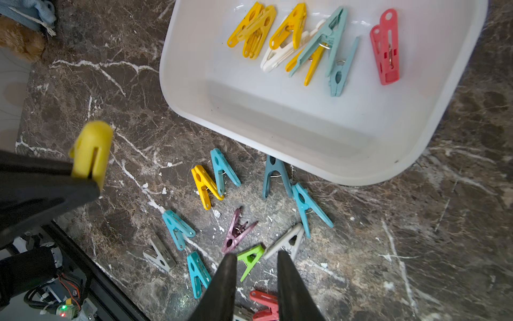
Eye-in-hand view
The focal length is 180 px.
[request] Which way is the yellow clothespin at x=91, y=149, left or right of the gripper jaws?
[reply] left
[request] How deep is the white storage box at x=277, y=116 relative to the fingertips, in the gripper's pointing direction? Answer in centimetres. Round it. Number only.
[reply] 15
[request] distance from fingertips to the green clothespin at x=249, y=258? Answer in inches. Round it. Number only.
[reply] 6
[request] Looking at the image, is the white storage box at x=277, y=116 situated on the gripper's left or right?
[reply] right
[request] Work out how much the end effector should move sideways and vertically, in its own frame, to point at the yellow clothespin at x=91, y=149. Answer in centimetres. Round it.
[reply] left by 9 and up by 5
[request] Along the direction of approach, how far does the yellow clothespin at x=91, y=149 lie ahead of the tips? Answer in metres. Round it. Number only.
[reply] 0.03
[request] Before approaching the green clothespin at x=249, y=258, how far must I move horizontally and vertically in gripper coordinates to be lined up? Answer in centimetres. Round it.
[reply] left by 1 and down by 11
